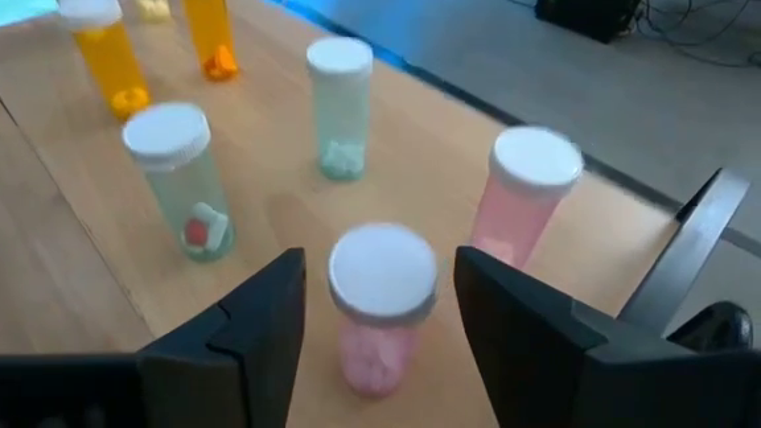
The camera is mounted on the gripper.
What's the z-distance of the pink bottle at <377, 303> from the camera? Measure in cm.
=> 9.6
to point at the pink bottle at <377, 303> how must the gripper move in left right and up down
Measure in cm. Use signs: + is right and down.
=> (-0.4, 0.2)
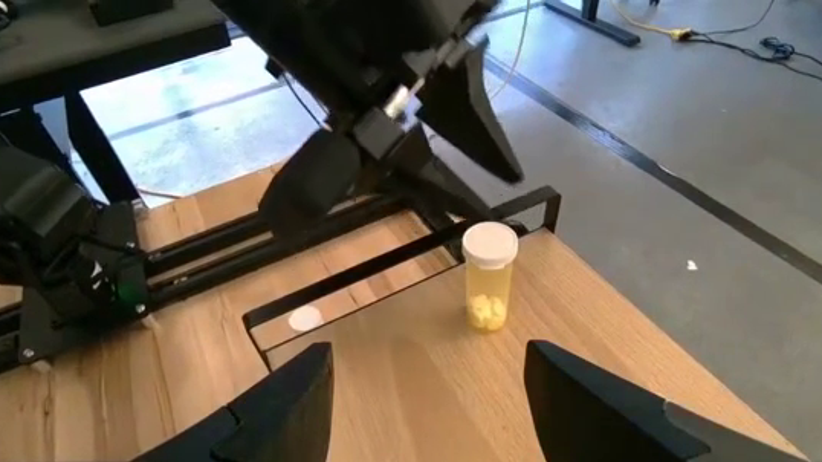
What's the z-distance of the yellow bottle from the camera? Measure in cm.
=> 24.6
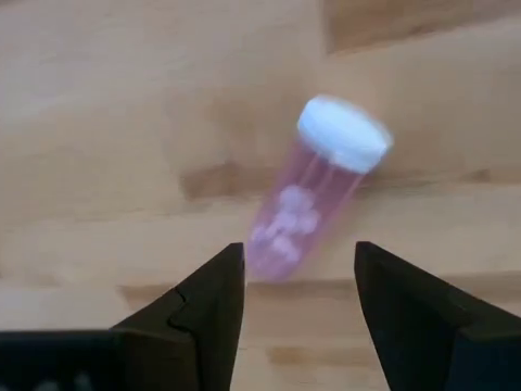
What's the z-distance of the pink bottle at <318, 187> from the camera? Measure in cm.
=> 12.0
